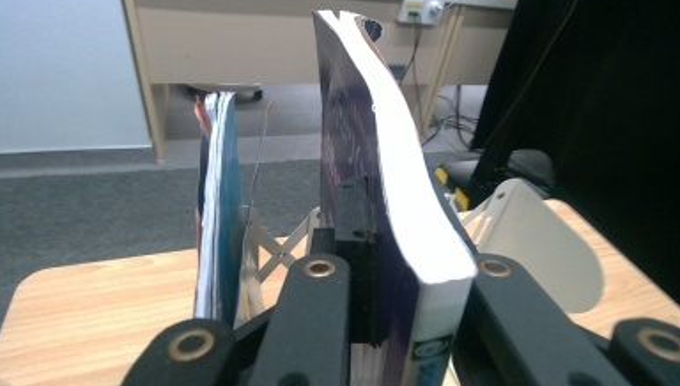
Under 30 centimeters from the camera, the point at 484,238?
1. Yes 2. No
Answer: 2
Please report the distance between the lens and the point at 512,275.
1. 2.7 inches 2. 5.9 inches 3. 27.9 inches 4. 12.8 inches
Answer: 1
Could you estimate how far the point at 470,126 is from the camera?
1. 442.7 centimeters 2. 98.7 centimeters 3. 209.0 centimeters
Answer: 3
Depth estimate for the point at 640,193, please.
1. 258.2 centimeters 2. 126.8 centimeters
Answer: 2
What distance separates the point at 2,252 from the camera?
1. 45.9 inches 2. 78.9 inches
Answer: 1
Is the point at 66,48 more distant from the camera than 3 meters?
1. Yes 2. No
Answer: 2
